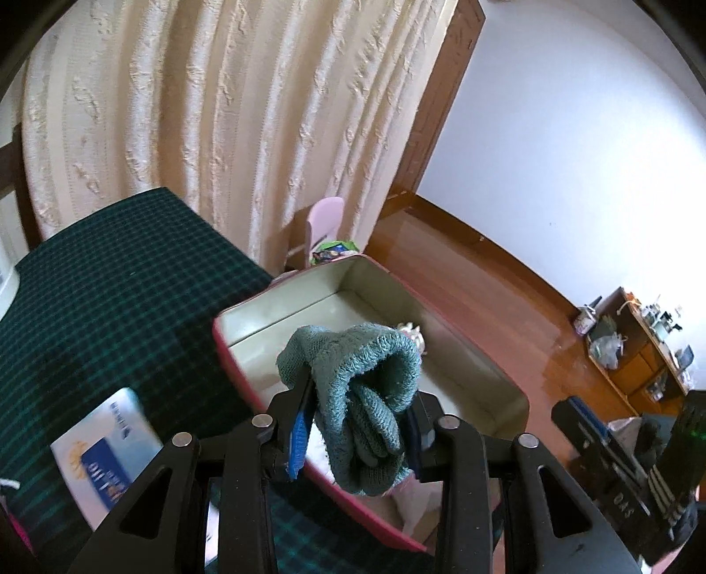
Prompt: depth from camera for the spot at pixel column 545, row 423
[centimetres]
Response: 115.0

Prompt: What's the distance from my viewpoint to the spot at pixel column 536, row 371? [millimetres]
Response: 1419

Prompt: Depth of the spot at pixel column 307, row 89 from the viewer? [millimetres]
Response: 611

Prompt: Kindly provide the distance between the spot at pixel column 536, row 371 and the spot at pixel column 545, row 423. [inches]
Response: 14.7

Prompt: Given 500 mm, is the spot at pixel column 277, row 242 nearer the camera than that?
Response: No

